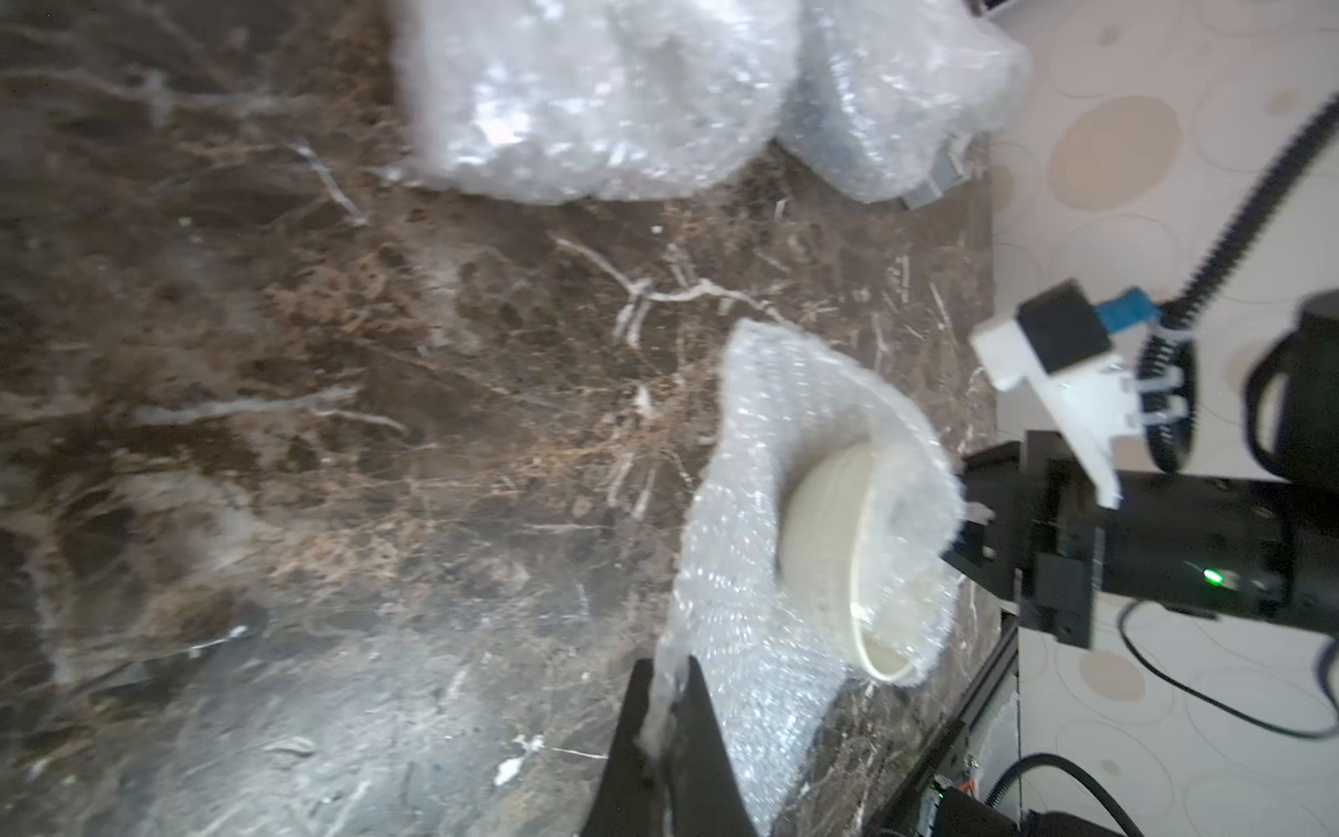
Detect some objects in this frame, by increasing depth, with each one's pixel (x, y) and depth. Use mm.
1. bubble wrapped package: [532, 101], 105 mm
2. bubble wrapped package: [881, 86], 221 mm

